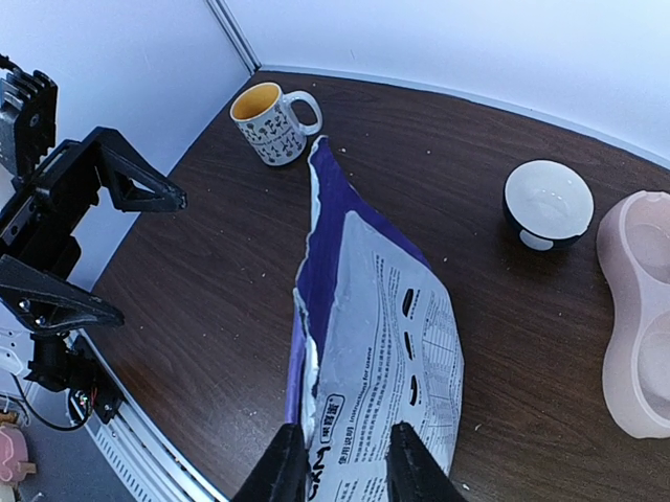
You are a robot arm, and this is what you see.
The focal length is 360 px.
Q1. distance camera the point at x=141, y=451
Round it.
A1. 17 in

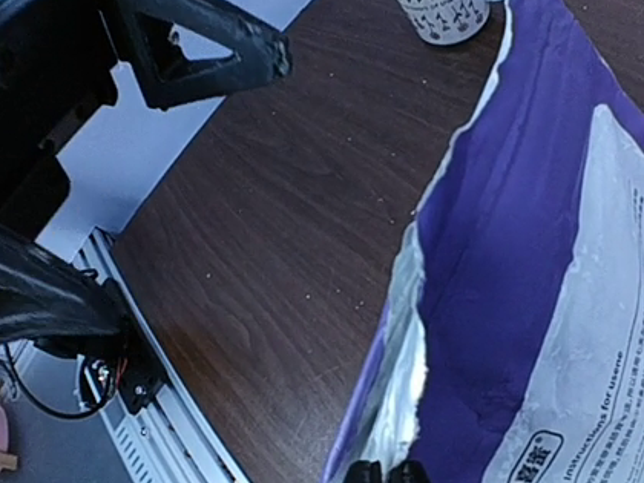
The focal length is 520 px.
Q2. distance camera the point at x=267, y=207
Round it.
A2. 22 in

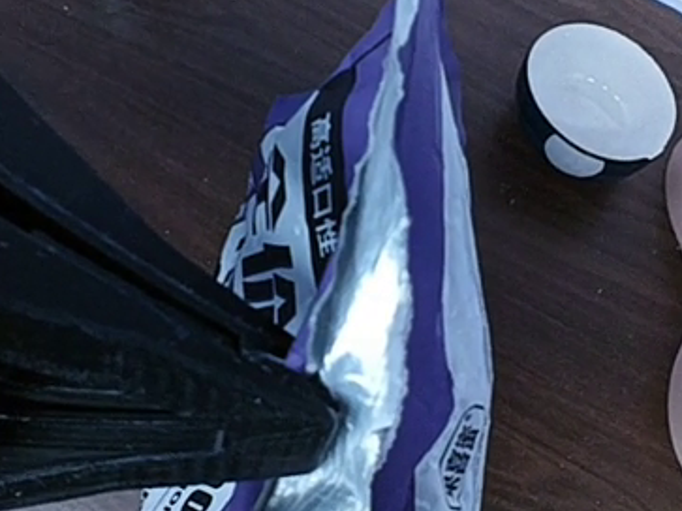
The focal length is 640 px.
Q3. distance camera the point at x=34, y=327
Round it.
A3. 3 in

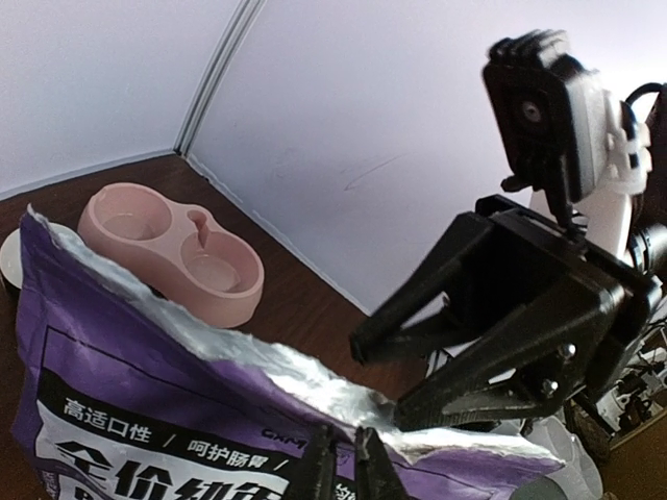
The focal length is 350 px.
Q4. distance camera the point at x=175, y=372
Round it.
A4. 4 in

